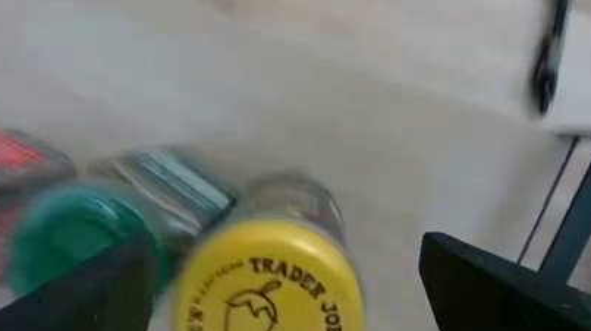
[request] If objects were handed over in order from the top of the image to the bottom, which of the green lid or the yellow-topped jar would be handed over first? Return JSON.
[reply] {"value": "the green lid"}
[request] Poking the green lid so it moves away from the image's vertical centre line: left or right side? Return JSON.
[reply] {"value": "right"}
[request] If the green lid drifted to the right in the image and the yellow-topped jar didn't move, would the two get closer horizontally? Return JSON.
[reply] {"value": "yes"}
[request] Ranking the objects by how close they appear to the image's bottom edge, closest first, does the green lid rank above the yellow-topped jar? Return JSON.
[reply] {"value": "no"}
